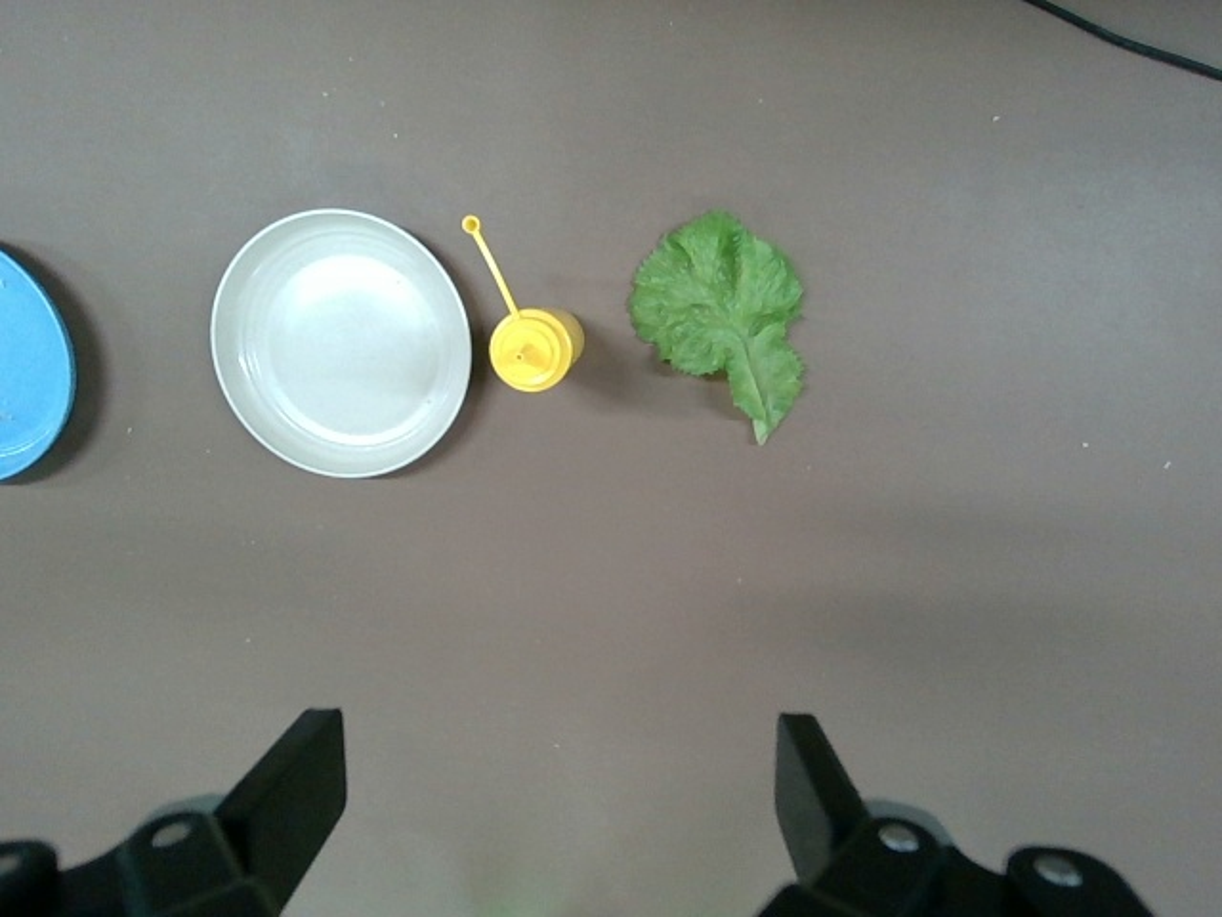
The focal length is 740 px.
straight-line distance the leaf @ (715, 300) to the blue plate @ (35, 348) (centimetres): 52.6
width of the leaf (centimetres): 14.3
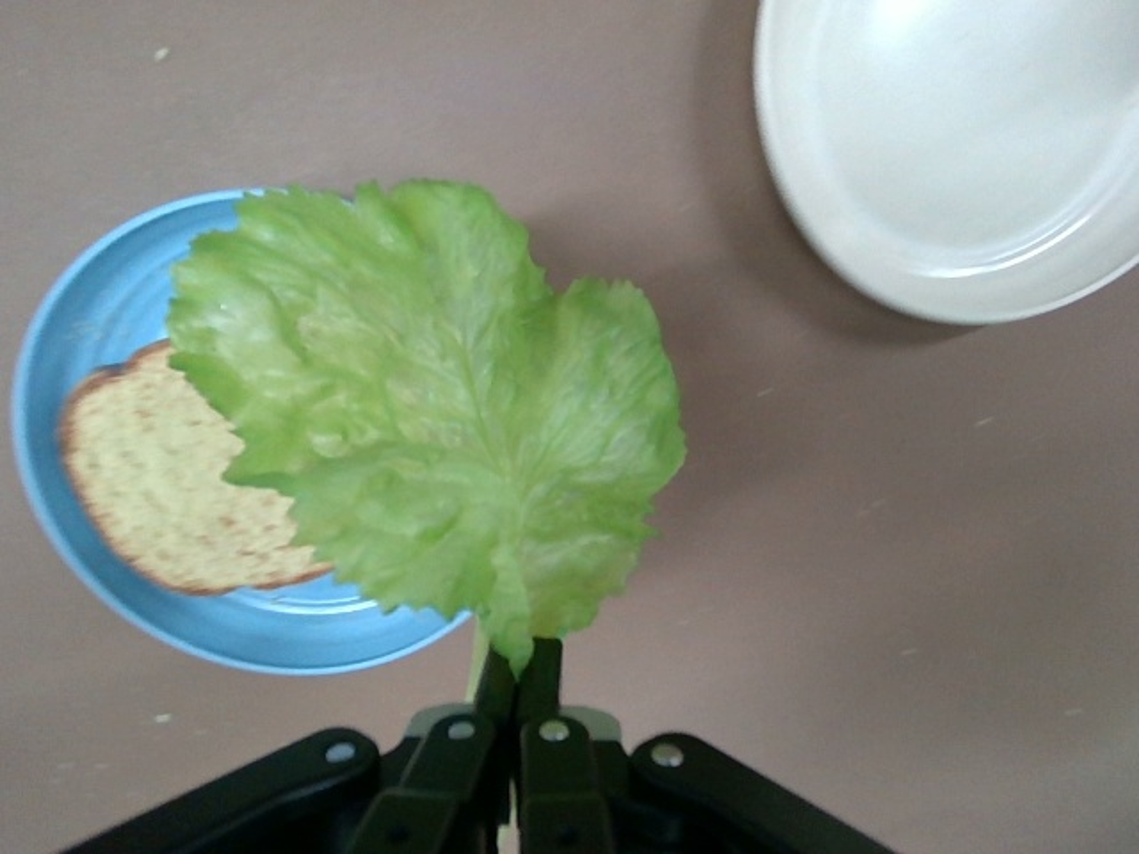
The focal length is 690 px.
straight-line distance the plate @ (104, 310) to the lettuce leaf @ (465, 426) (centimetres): 20.1
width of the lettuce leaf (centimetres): 10.5
